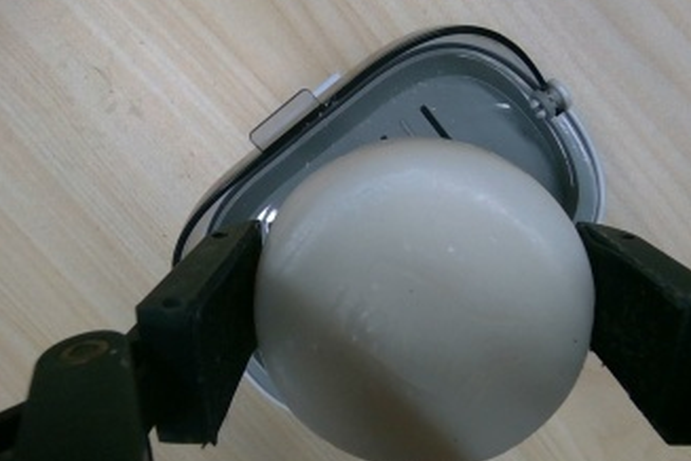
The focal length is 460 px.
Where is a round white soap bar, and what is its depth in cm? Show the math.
Pixel: (423, 307)
Opposite edges: (256, 304), (592, 304)
Apparent size = 592 - 256 = 336 px
Physical size ≈ 6.1 cm
Distance = focal length * physical size / apparent size = 460 * 6.1 / 336 = 8.4 cm
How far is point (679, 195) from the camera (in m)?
0.18
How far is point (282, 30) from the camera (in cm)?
17.3
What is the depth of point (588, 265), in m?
0.08
